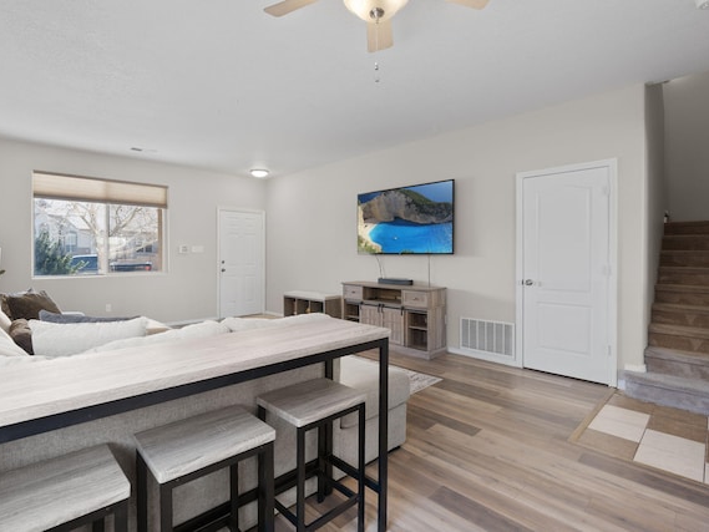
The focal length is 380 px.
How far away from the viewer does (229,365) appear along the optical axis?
1.15 m

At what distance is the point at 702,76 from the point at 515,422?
565 centimetres

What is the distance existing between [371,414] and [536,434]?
1238mm

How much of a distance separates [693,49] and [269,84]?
311 centimetres

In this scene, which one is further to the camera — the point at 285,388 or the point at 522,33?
the point at 522,33

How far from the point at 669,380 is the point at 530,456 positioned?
66.5 inches

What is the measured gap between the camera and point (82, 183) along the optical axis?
5.19 meters

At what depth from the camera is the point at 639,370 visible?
10.7 ft

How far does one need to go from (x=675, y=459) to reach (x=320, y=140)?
4292mm

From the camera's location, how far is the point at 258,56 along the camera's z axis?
2700mm

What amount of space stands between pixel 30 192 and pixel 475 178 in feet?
18.2

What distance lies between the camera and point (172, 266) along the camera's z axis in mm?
6029

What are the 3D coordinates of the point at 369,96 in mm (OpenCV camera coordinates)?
(133, -1530, 3405)

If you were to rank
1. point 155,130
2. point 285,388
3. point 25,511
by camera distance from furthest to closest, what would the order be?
point 155,130 → point 285,388 → point 25,511

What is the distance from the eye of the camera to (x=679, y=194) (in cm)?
530

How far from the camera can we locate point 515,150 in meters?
3.96

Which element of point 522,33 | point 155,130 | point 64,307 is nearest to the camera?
point 522,33

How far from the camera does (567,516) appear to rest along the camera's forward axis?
5.75 ft

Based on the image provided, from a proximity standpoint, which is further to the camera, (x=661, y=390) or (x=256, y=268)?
(x=256, y=268)

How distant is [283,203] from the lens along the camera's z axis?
6848 millimetres

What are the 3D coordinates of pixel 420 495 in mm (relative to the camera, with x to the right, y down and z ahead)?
(328, 1142, 1887)

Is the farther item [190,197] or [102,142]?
[190,197]

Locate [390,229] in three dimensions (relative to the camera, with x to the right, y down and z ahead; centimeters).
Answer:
(47, -48, 498)
